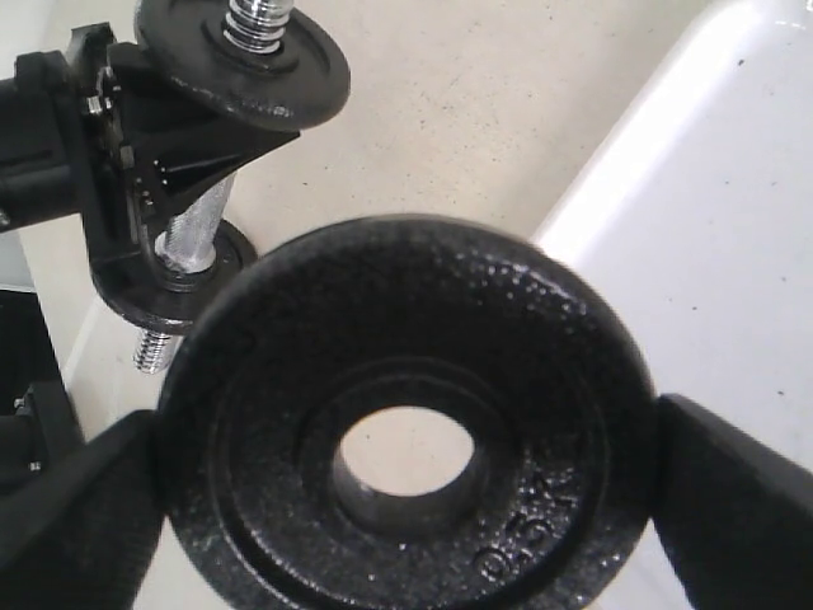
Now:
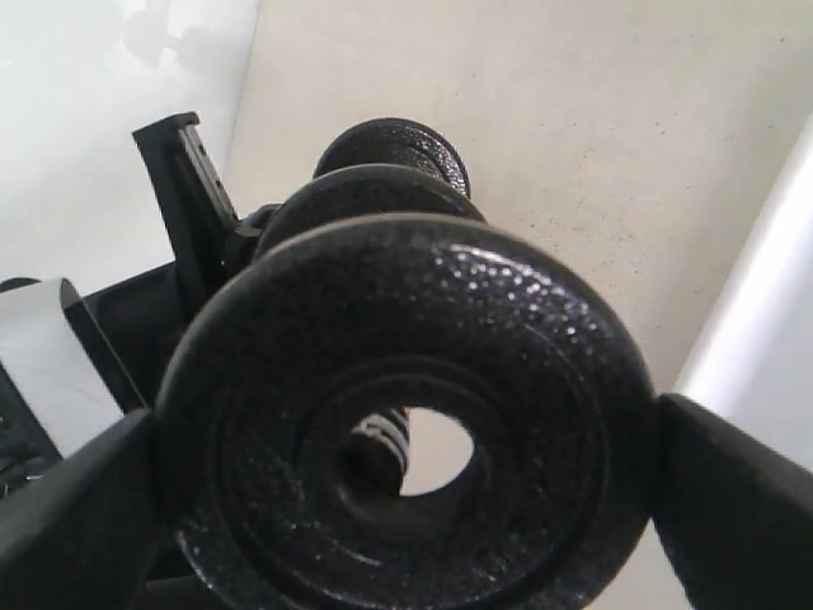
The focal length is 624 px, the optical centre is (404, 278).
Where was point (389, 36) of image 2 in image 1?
out of view
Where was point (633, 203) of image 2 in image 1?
[506, 89]
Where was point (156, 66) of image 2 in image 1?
out of view
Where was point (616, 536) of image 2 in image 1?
on the gripper
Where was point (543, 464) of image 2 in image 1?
moved
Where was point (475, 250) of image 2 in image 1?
moved
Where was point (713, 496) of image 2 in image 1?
on the gripper
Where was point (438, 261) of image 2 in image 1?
moved
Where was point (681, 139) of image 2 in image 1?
[566, 28]
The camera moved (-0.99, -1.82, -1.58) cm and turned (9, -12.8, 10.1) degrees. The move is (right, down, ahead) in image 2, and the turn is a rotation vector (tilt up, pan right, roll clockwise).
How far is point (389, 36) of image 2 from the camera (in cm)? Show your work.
Same point in image 1: out of view, so can't triangulate
Depth by eye ~ 51.4 cm
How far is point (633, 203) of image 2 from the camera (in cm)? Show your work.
Same point in image 1: (506, 89)
Lens distortion: small
Without the rotation = (506, 89) rotated by (-9, 12.8, -10.1) degrees = (622, 157)
Parallax in y = 157 - 203 = -46 px
Pixels from centre = 157 - 278 = -121 px
Depth = (focal length * move down - pixels from centre * move ahead) / parallax = (624 * (-1.82) - (-121) * (-1.58)) / (-46) = (-1135.68 - 191.18) / (-46) = -1326.86 / (-46) = 28.8 cm
